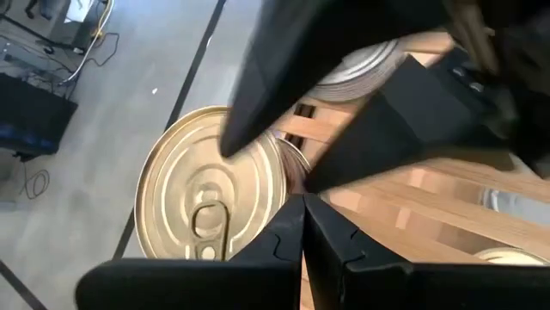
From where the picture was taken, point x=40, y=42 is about 2.30 m away.
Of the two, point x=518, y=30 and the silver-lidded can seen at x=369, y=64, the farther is the silver-lidded can seen at x=369, y=64.
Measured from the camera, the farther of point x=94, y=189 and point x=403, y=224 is point x=94, y=189.
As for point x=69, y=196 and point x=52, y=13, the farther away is point x=52, y=13.
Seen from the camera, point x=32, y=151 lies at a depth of 1.96 m.
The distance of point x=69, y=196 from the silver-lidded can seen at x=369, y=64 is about 2.26 m.
